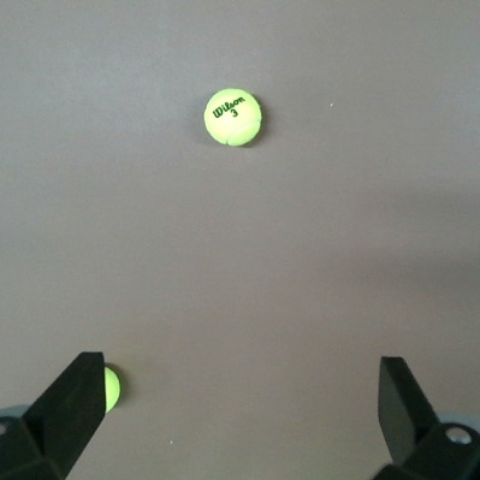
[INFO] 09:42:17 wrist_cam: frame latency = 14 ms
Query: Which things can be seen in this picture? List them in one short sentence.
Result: There are two yellow-green tennis balls, a grey surface and two black gripper fingers.
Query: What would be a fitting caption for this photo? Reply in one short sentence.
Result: A robot gripper hovers over a plain grey surface with tennis balls on it.
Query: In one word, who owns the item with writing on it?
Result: Unknown
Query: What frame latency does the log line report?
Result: 14 ms
Query: For the fingers to point straight at the ball at (x=235, y=117), how much horizontal and vertical travel is needed, in m?
Result: left: 0.033, up: 0.132
